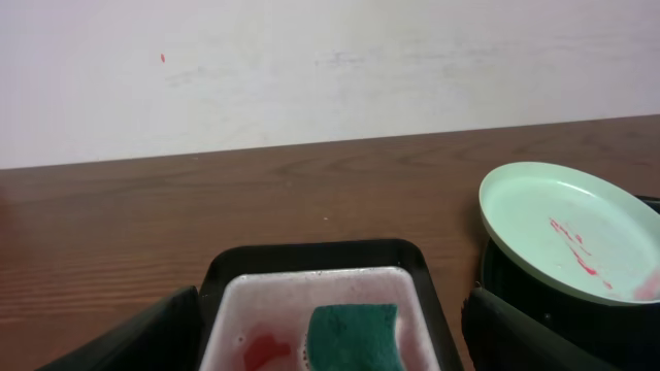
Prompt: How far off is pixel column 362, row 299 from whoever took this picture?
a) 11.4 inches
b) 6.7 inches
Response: a) 11.4 inches

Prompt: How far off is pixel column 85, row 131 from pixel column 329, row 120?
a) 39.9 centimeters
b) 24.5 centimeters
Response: a) 39.9 centimeters

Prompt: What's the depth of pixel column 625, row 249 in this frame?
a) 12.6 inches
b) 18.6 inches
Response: a) 12.6 inches

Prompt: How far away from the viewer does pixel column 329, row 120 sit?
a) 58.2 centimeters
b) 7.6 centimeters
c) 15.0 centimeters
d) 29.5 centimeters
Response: a) 58.2 centimeters

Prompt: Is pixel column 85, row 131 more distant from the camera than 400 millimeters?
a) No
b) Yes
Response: b) Yes

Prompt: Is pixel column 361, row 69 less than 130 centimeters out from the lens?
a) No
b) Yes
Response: b) Yes

